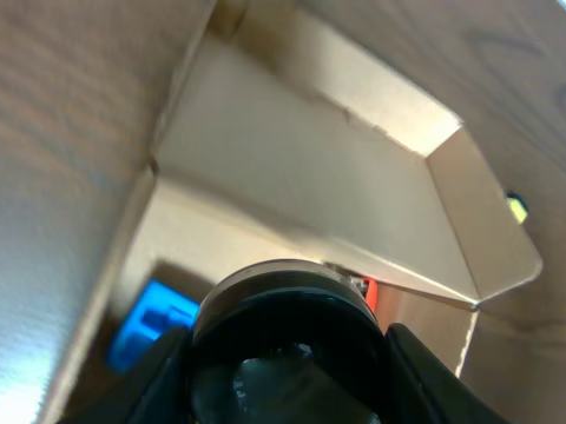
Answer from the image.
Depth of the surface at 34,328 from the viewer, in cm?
21.4 cm.
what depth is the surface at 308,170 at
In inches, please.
7.8 in.
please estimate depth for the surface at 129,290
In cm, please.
23.4 cm.
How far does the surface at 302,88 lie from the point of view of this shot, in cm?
25.9 cm.
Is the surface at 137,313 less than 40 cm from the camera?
Yep.
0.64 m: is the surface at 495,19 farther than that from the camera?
Nope.
